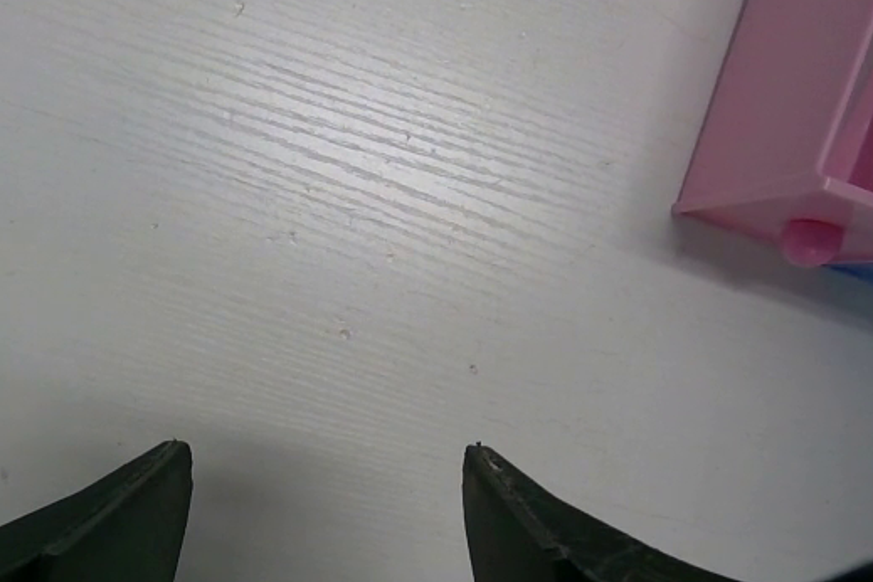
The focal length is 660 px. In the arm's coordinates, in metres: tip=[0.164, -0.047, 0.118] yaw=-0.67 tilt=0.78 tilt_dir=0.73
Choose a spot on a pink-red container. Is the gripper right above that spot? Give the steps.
Pink-red container: at (794, 158)
Spot straight below the gripper: (288, 392)
Offset right in the image ≈ 0.158 m
Offset up in the image ≈ 0.081 m
Image right, in the arm's axes = (cos(yaw), sin(yaw)) = (cos(-0.67), sin(-0.67)) = (0.784, -0.621)
Image up, in the arm's axes = (-sin(yaw), cos(yaw)) = (0.621, 0.784)
Move = offset right * image right + offset up * image up = 0.158 * (0.784, -0.621) + 0.081 * (0.621, 0.784) = (0.174, -0.035) m
Goal = tip + move = (0.164, -0.047) + (0.174, -0.035) = (0.338, -0.082) m
Distance to move = sqrt(0.174^2 + (-0.035)^2) = 0.177 m
Lined up (within 0.02 m)? 0.177 >= 0.02, so no
